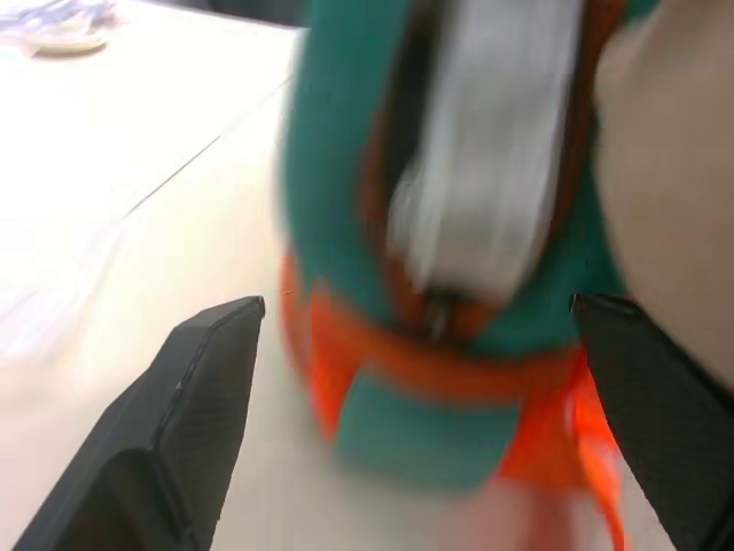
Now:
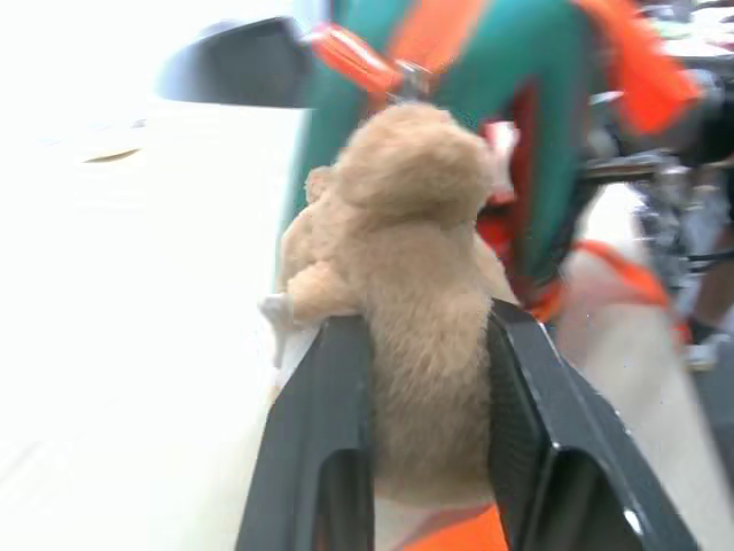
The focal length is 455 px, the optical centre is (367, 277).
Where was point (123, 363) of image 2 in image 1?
[62, 292]
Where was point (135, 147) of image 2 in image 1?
[101, 42]
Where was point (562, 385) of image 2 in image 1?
on the gripper
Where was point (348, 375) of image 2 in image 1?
moved
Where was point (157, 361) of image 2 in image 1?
[105, 293]
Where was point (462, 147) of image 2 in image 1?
moved
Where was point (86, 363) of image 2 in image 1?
[16, 289]
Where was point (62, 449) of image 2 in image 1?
out of view
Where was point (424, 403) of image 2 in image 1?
moved
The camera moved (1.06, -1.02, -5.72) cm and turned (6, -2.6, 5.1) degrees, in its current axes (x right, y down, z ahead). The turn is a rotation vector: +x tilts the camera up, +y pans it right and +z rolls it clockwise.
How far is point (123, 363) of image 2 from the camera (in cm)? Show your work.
Same point in image 1: (62, 292)
Lens distortion: small
Corrected for the turn = (62, 292) rotated by (-6, 2.6, -5.1) degrees = (92, 365)
Parallax in x = 92 − 123 = -31 px
Pixels from centre = 92 − 367 = -275 px
Depth = (focal length × move right − pixels from centre × move ahead) ÷ parallax = (455 × 1.06 − (-275) × (-5.72)) ÷ (-31) = (482.3 − 1573) ÷ (-31) = -1090.7 ÷ (-31) = 35.2 cm
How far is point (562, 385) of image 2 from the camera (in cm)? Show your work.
Same point in image 1: it moves with the camera, so can't triangulate
Estimated depth ≈ 6.3 cm
